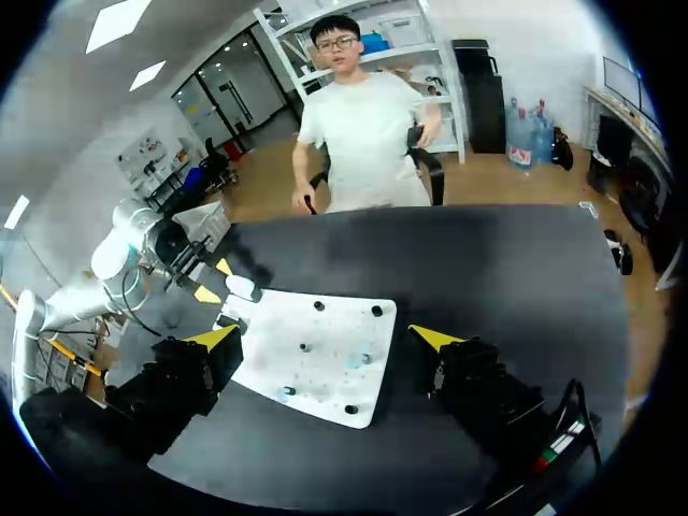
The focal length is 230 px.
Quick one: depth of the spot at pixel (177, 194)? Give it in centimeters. 342 cm
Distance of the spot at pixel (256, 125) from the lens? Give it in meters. 4.04 m
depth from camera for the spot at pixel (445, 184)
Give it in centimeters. 149 cm
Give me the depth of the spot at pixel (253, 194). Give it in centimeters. 265 cm
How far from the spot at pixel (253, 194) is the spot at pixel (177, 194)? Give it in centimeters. 206 cm
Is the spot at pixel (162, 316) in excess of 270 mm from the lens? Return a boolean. true
